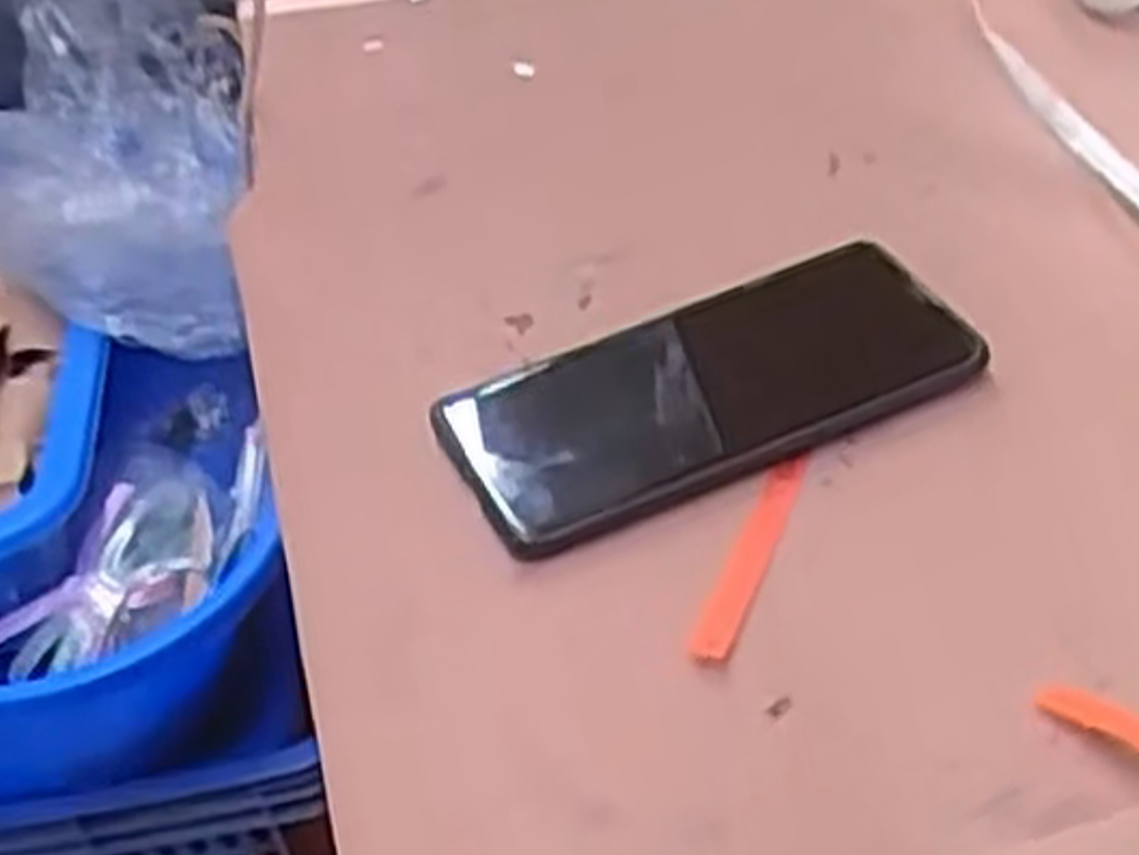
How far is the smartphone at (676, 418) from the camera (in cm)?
47.1
